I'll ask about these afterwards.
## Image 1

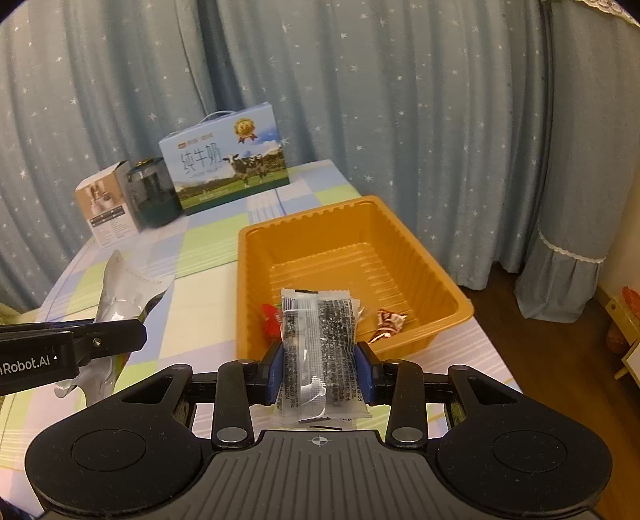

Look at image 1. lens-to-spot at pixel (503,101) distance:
77.1 centimetres
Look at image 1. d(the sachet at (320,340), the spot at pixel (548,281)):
132.0 centimetres
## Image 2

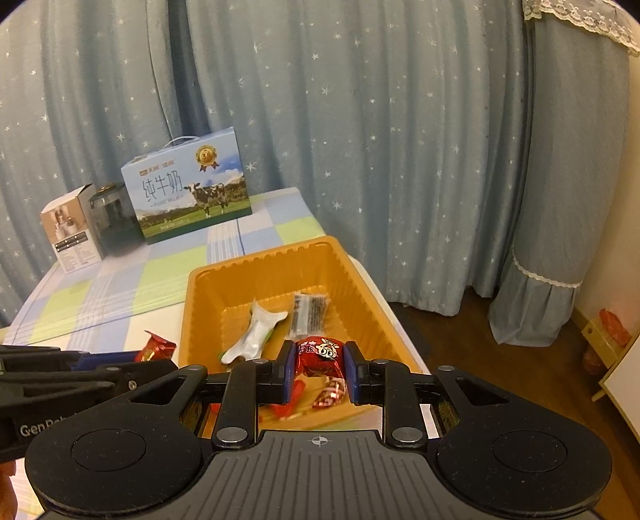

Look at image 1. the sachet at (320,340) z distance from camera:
14.2 centimetres
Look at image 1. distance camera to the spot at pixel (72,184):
72.5 centimetres
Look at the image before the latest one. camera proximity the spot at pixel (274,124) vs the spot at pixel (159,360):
the spot at pixel (159,360)
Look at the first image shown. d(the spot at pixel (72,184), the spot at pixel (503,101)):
151.8 centimetres
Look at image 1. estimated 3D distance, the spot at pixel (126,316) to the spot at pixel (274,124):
59.9 centimetres
